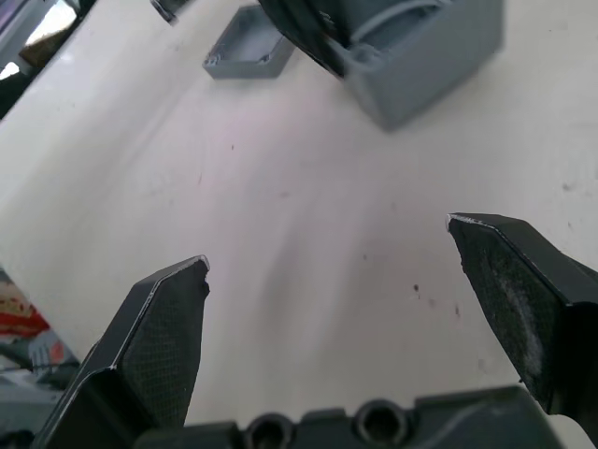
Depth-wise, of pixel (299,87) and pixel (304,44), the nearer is pixel (304,44).
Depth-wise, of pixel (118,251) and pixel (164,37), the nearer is pixel (118,251).
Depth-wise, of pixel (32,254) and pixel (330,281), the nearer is pixel (330,281).
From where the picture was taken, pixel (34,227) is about 28 cm away.
